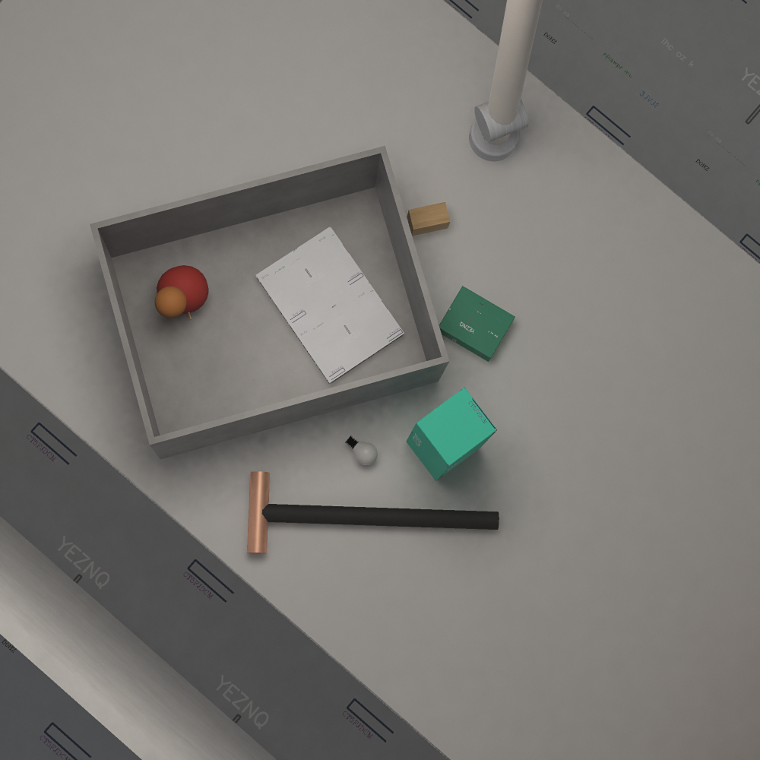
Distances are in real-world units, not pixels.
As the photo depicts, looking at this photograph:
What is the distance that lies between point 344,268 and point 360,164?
0.560 ft

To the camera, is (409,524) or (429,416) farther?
(409,524)

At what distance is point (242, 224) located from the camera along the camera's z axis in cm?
232.5

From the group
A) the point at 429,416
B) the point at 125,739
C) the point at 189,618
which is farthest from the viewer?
the point at 189,618

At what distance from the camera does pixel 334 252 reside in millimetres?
2313

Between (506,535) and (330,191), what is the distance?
536mm

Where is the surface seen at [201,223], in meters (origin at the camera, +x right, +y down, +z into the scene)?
(-0.245, -0.215, 2.263)

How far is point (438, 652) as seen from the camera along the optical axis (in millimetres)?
2249

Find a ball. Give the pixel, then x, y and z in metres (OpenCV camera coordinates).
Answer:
(170, 302), at (-0.279, -0.104, 2.197)

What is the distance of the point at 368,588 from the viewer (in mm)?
2257

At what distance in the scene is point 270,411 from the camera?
2.121m

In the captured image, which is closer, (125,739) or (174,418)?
(125,739)

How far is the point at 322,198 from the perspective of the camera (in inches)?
91.42

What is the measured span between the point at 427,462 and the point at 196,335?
0.369 m

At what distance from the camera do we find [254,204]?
2250 millimetres

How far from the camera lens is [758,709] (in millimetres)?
2258

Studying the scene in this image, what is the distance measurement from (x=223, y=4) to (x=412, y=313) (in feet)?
1.727

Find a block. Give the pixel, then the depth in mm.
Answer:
(428, 219), 2304 mm

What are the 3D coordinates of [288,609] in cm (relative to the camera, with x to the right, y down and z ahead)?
(-12.5, 31.2, 224.7)
